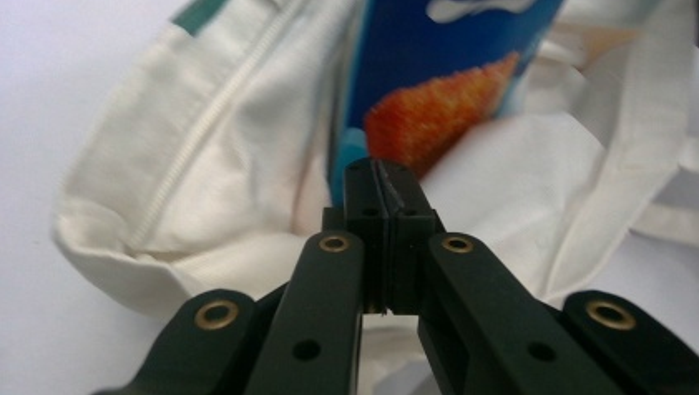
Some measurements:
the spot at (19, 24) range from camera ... 24.6 cm
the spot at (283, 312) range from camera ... 6.0 cm
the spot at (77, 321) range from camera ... 16.1 cm
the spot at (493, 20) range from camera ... 11.8 cm
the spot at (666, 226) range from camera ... 24.2 cm
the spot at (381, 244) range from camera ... 8.5 cm
